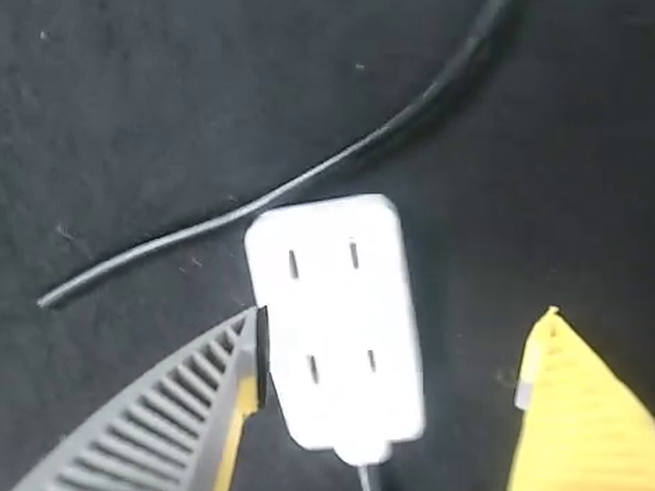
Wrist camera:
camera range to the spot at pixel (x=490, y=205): 13.6 cm
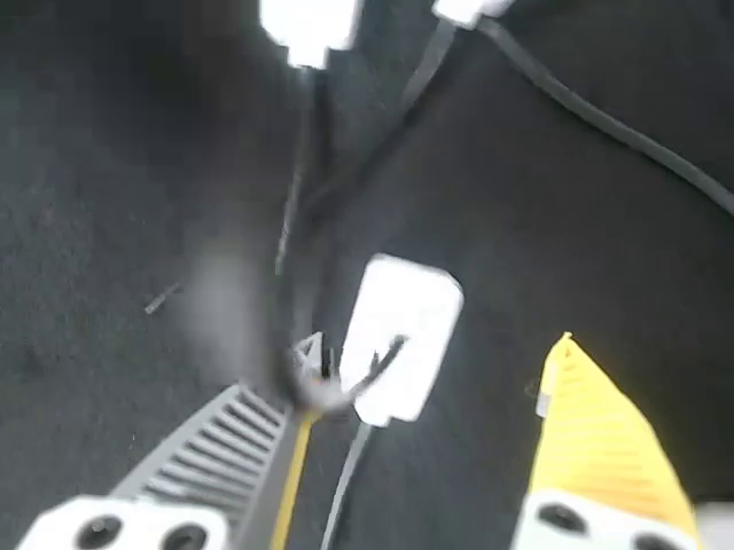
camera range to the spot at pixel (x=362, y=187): 17.8 cm
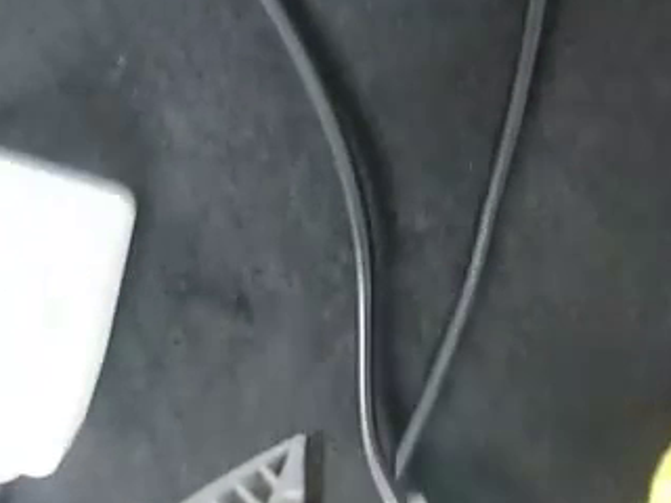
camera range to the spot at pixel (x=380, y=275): 16.5 cm
